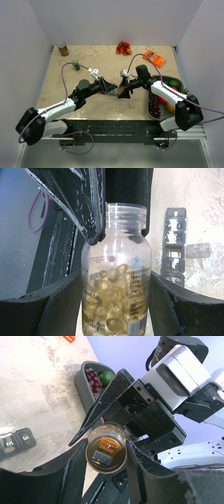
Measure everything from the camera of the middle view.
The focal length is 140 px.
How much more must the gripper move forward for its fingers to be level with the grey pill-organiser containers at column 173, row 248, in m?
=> The approach depth from the fingertips to the grey pill-organiser containers at column 173, row 248 is about 0.103 metres.
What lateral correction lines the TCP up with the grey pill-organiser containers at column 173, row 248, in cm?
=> Centering the tool tip on the grey pill-organiser containers at column 173, row 248 calls for a sideways translation of 12.0 centimetres right.
